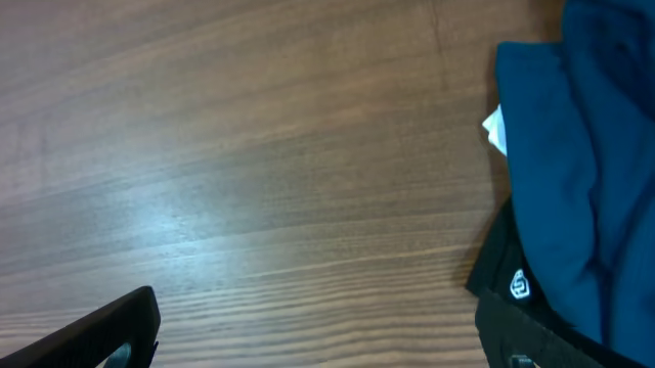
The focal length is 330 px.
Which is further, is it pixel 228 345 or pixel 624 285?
pixel 228 345

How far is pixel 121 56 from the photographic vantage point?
37.9 centimetres

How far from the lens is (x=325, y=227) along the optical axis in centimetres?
28.1

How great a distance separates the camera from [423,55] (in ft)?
0.967

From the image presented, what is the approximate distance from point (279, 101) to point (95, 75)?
0.778 feet

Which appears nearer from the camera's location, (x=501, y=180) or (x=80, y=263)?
(x=501, y=180)

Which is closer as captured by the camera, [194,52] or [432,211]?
[432,211]

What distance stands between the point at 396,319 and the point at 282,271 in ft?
0.324

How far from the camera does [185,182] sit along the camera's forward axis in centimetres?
32.2

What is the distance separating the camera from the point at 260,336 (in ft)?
0.896

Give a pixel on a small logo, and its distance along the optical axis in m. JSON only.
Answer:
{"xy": [517, 286], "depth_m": 0.229}

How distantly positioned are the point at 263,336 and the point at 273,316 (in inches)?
0.72

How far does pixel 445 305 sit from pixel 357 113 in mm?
172

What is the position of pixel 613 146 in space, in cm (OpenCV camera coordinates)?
(19.0, -2.4, 21.6)

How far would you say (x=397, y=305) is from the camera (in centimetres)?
25.5

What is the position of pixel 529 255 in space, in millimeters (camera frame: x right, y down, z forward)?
(140, 49, 224)

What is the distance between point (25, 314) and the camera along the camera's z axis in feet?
1.089

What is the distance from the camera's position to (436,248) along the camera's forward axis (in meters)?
0.257
